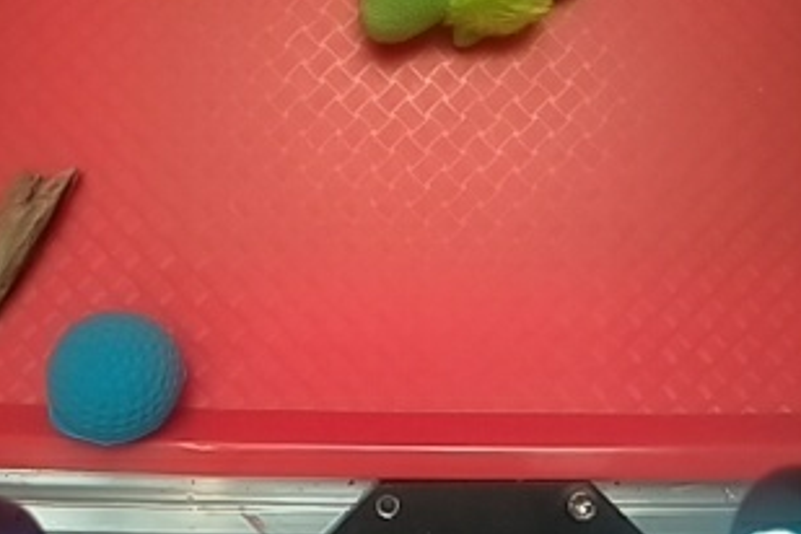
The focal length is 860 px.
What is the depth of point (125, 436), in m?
0.257
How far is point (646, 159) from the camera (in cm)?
28.4
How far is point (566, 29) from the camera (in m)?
0.287
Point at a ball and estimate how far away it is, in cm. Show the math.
Pixel: (112, 379)
Edges: (45, 379), (185, 379)
Size in the image = 185 - 45 = 140 px
Physical size ≈ 4.2 cm
Distance = focal length · physical size / size in the image = 860 · 4.2 / 140 = 25.8 cm
